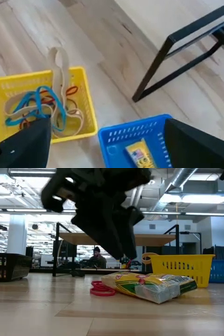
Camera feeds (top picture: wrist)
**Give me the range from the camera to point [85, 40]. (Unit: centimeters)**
46

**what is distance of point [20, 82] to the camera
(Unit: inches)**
14

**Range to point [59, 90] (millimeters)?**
350

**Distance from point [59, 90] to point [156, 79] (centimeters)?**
19

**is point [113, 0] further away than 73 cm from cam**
no

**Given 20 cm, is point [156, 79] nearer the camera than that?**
no

